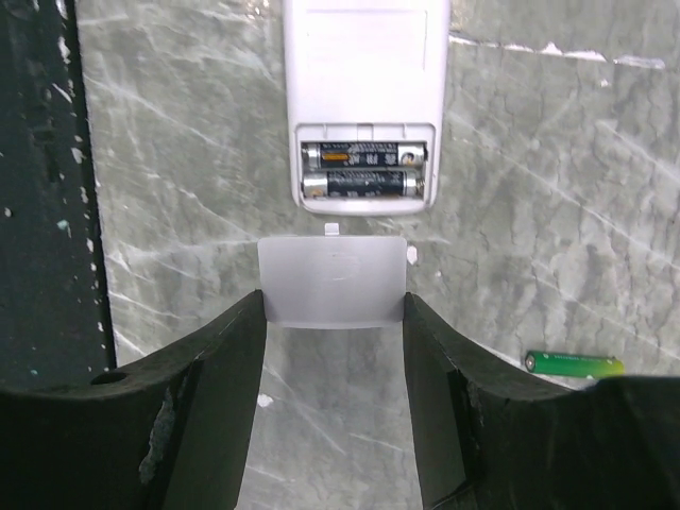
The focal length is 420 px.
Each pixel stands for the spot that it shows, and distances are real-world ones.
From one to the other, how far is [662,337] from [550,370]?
2.25 inches

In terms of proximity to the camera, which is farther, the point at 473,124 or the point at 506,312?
the point at 506,312

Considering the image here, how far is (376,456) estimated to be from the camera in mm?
226

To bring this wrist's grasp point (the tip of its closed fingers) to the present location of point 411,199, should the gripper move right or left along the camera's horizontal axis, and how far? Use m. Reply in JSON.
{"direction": "right", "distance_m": 0.029}

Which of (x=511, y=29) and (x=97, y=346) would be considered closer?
(x=511, y=29)

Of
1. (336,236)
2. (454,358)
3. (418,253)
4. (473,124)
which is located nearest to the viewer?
(454,358)

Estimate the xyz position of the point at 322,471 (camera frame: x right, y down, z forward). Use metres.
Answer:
(-0.014, 0.121, 0.230)

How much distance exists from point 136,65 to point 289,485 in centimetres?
22.1

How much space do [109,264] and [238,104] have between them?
9.2cm

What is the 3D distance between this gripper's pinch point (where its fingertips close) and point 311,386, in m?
0.077

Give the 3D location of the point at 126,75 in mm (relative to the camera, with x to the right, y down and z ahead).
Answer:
(-82, -66, 154)

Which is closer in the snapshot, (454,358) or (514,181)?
(454,358)

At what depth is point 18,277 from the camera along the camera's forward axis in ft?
0.605

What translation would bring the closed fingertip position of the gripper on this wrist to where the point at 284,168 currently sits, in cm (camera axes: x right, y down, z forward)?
(-2.0, -5.2, 1.7)

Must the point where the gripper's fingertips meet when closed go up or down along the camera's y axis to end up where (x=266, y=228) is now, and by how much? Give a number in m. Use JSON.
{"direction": "up", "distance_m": 0.028}

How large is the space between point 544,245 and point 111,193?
18.4cm

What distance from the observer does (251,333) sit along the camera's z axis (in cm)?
12.5

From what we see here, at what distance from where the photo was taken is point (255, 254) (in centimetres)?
18.1

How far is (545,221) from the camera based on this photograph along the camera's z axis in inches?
6.87

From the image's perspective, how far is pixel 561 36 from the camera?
14.8 cm

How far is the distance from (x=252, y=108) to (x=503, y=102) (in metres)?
0.095

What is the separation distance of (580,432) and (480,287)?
15.2 cm

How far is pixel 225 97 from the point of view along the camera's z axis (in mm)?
157

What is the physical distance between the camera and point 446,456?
79 mm

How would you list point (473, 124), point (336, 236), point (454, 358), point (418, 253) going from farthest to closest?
point (418, 253)
point (473, 124)
point (336, 236)
point (454, 358)

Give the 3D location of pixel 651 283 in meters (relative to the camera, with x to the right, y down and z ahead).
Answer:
(0.136, 0.014, 0.185)

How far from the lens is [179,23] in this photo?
14.7 cm
